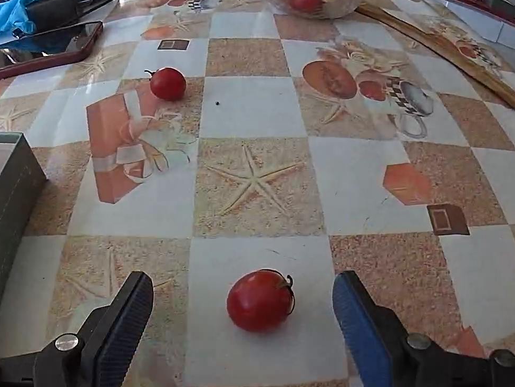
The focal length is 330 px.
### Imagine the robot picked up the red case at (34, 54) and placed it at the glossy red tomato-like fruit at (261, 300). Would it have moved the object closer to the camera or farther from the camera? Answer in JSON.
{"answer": "closer"}

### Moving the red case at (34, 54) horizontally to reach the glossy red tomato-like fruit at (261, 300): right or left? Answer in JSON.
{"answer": "right"}

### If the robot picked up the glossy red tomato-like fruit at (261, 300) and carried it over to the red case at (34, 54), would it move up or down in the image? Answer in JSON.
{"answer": "up"}

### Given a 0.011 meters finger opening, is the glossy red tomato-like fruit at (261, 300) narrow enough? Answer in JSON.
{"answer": false}

